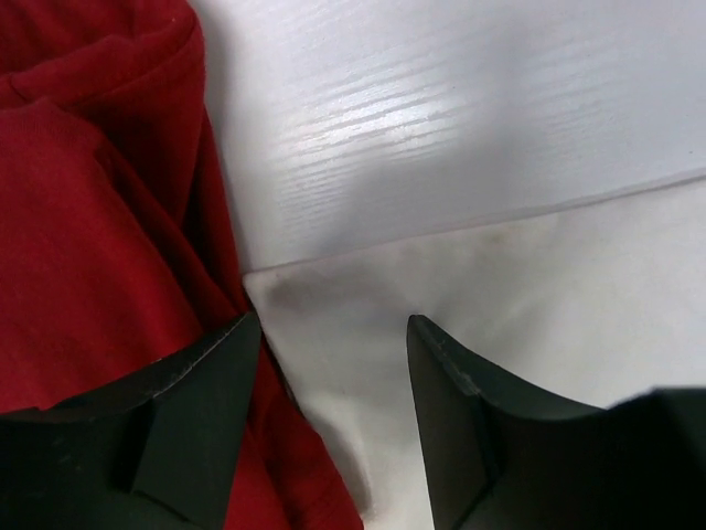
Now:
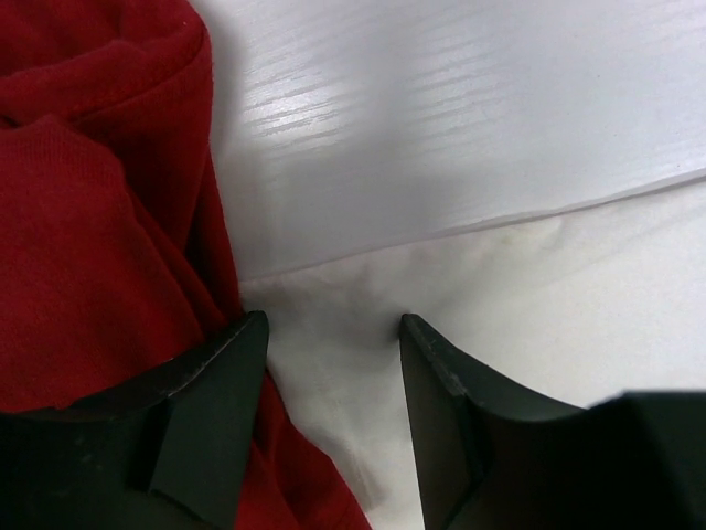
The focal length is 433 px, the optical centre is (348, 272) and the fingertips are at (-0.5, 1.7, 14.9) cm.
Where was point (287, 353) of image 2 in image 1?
[290, 344]
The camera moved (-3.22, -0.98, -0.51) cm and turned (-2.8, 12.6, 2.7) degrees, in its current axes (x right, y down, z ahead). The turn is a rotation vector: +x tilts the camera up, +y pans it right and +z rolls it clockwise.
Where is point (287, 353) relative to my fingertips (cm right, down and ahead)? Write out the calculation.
In image 1: (290, 344)
Lens distortion: small
With the camera's turn undone = (290, 344) rotated by (2.8, -12.6, -2.7) degrees = (192, 331)
Disparity in x = 192 − 287 = -95 px
Pixels from centre = 192 − 348 = -156 px
Depth = (focal length × move right − pixels from centre × move ahead) / disparity = (433 × (-3.22) − (-156) × (-0.51)) / (-95) = (-1394.26 − 79.56) / (-95) = -1473.82 / (-95) = 15.5 cm
Right of the camera = (x − centre x) × depth / focal length = (287 − 348) × 15.5 / 433 = -2.2 cm
Down from the camera = (y − centre y) × depth / focal length = (353 − 272) × 15.5 / 433 = 2.9 cm
Offset = (right, down, depth) − fingertips = (-2.2, 2.9, 15.5) − (-0.5, 1.7, 14.9) = (-1.7, 1.2, 0.6) cm
Would the fingertips close on that exact spot? maybe
